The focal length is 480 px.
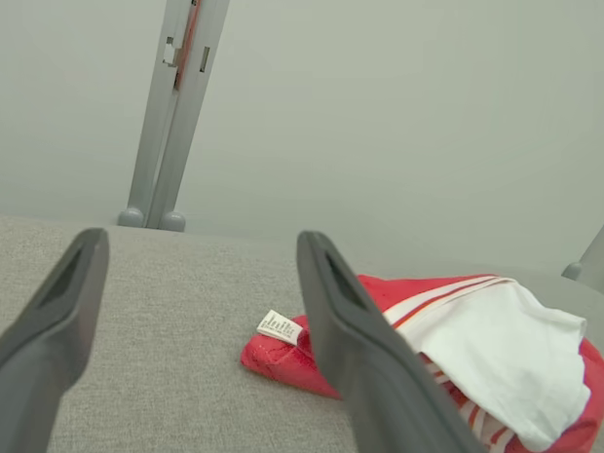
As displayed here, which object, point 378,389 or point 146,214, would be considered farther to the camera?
point 146,214

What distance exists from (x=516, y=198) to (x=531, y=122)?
0.516 ft

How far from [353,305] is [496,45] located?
86.7 centimetres

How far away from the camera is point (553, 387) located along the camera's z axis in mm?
275

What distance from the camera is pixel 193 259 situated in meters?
0.404

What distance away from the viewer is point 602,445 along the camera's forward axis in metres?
0.374

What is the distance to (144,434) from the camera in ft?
0.751

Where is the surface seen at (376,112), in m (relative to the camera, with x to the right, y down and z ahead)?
(0.116, -0.185, 0.812)

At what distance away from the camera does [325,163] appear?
82.0 cm

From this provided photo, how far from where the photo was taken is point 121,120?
2.099 ft

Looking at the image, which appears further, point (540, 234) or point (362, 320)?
point (540, 234)

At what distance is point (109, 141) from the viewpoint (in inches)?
25.47

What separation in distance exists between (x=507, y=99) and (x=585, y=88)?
167 millimetres

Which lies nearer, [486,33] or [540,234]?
[486,33]

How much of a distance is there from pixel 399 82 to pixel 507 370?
609 mm

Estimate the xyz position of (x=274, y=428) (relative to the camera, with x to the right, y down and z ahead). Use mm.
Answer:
(-15, 111, 266)

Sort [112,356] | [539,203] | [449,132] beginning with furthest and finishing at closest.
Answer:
1. [539,203]
2. [449,132]
3. [112,356]

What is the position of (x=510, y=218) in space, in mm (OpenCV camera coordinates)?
(407, -17, 1067)

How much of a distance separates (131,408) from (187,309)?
9.9 centimetres

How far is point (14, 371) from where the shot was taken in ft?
0.203

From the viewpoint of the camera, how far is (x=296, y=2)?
0.668 m

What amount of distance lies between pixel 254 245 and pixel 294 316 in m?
0.131

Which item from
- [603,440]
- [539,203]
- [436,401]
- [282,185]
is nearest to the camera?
[436,401]
